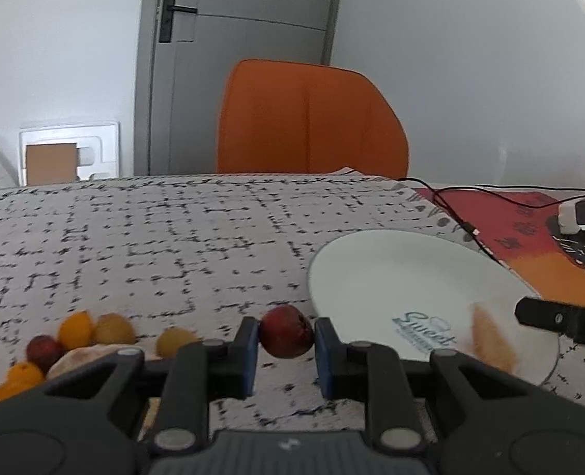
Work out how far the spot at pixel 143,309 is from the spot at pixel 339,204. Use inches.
11.4 in.
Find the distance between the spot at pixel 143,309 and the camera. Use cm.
26.3 cm.
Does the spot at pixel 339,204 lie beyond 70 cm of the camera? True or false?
False.
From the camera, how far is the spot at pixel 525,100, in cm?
82.1 cm.
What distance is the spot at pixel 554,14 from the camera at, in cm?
67.2 cm.
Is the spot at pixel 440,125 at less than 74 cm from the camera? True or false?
False.
